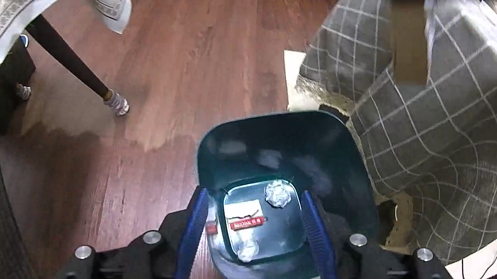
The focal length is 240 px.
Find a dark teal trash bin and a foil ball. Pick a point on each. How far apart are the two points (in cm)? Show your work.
Dark teal trash bin: pixel (282, 142), depth ≈ 43.1 cm
Foil ball: pixel (276, 193), depth ≈ 54.8 cm
Difference in the image plane ≈ 12.7 cm
Depth difference = 54.8 − 43.1 = 11.7 cm
Distance = √(difference in the image plane² + depth difference²) = √(12.7² + 11.7²) = 17.3 cm
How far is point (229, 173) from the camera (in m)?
0.50
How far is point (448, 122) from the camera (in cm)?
16.2
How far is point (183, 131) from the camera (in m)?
0.64
